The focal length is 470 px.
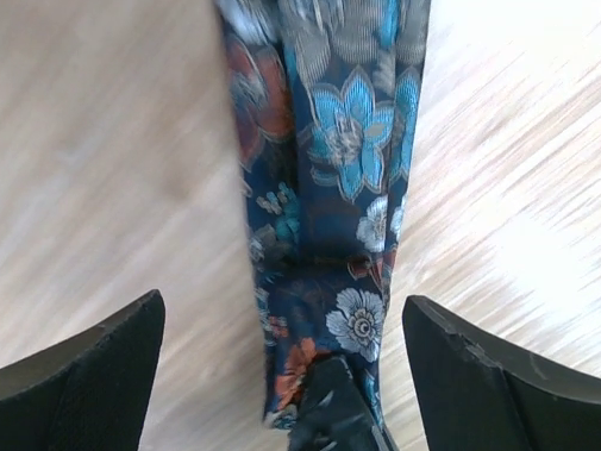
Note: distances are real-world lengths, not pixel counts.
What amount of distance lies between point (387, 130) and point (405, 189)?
0.032 meters

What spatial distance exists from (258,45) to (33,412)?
0.109 meters

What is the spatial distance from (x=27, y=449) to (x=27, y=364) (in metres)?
0.022

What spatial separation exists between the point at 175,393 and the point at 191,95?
0.147m

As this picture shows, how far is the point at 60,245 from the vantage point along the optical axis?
178mm

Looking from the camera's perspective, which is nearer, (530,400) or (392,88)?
(530,400)

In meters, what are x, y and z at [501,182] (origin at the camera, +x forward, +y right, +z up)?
(0.176, 0.075, 0.016)

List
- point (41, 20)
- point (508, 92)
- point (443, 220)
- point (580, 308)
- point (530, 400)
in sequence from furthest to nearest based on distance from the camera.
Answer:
1. point (580, 308)
2. point (443, 220)
3. point (508, 92)
4. point (41, 20)
5. point (530, 400)

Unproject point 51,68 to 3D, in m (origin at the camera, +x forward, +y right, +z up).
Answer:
(0.144, -0.077, 0.049)

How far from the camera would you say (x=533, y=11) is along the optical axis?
145mm

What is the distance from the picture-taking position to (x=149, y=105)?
15.2cm

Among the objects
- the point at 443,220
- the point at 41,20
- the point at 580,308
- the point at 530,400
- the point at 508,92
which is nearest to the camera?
the point at 530,400

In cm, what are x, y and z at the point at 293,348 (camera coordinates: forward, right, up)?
(17.4, -0.3, -4.6)

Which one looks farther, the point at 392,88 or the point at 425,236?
the point at 425,236

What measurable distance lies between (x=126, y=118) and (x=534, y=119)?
0.140 m

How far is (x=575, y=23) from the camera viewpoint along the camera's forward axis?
14.8 cm

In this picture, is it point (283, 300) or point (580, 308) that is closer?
point (283, 300)

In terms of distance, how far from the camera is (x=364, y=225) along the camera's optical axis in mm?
161

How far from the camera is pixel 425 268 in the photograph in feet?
0.637

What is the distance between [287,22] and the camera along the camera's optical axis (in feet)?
0.423

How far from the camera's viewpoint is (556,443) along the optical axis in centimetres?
6.3

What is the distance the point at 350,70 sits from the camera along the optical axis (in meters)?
0.135

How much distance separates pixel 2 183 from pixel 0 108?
2.8 centimetres
